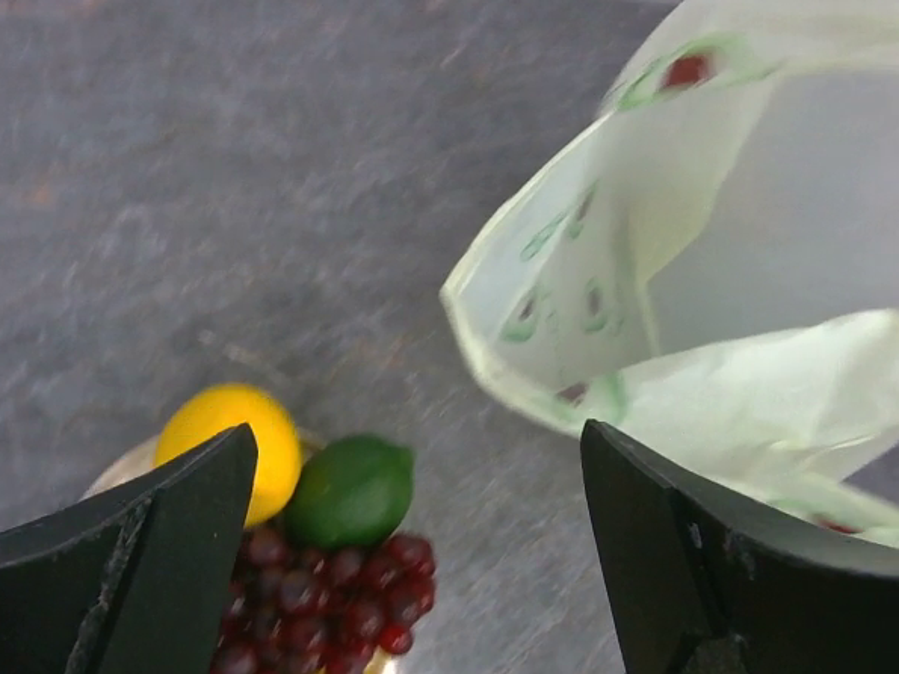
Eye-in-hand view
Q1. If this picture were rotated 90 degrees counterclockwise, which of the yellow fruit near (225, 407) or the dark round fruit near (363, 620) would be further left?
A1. the yellow fruit

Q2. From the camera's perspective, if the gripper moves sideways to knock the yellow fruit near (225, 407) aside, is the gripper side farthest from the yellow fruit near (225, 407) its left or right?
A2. right

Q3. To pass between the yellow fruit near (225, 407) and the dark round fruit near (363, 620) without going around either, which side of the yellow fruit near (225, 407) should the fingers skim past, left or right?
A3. right

